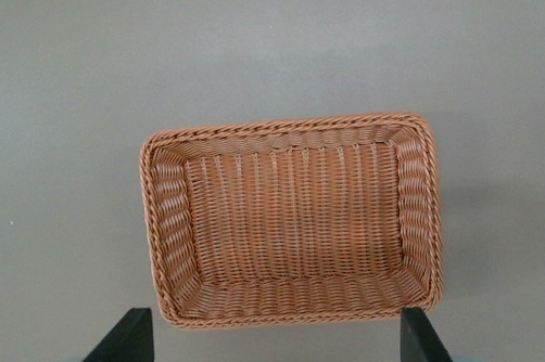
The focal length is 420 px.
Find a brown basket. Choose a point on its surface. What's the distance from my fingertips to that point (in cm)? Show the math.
Where the fingertips would meet: at (277, 317), depth ≈ 16.4 cm
Brown basket: at (292, 221), depth ≈ 54.8 cm
Forward = object depth - fingertip depth = 54.8 - 16.4 = 38.4 cm
Right of the fingertips ≈ -0.5 cm
Down from the fingertips ≈ 2.0 cm
Distance = sqrt(forward^2 + right^2 + down^2) = sqrt(38.4^2 + (-0.5)^2 + 2.0^2) = 38.5 cm
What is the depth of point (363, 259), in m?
0.55
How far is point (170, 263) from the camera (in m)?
0.51
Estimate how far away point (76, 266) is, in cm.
56.6
